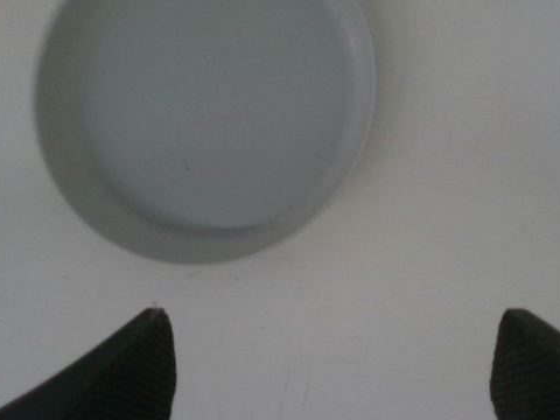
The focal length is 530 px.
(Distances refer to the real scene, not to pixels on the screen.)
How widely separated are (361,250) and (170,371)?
0.176 meters

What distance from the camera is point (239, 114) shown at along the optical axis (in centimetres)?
29.0

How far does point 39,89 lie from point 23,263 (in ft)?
0.329

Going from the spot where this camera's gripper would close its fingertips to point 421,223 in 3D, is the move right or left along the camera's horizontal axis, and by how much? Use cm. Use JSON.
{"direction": "right", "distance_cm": 6.3}

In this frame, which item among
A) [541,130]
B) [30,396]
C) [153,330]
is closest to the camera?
[30,396]

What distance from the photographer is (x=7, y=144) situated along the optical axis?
313 millimetres

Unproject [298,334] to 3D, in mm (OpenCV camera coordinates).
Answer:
(10, 67, 284)

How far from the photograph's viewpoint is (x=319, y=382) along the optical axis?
11.08 inches

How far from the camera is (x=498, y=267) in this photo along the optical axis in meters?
0.268

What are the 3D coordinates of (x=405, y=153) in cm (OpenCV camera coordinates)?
(6.6, -3.0, 27.6)

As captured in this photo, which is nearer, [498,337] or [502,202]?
[498,337]

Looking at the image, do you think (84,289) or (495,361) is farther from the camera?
(84,289)

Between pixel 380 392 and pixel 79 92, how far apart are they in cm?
23.6

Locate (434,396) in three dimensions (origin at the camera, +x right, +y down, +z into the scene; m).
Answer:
(0.080, 0.096, 0.270)

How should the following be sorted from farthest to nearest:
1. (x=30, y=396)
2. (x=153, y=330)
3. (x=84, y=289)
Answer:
(x=84, y=289) → (x=153, y=330) → (x=30, y=396)

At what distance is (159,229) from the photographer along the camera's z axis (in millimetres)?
296

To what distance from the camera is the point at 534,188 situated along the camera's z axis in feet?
0.871

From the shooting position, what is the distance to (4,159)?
0.313 m

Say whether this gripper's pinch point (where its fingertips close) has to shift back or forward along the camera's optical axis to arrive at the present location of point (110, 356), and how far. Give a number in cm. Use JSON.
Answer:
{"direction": "back", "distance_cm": 2.5}

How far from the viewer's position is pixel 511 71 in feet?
0.879

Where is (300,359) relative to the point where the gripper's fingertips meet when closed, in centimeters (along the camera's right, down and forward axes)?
(0.0, 4.8, 16.6)

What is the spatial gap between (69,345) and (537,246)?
260mm

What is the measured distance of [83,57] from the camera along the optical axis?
12.14 inches

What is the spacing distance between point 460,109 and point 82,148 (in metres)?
0.208

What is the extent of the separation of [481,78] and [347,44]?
0.236 feet

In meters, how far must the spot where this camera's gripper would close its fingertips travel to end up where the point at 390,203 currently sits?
0.170
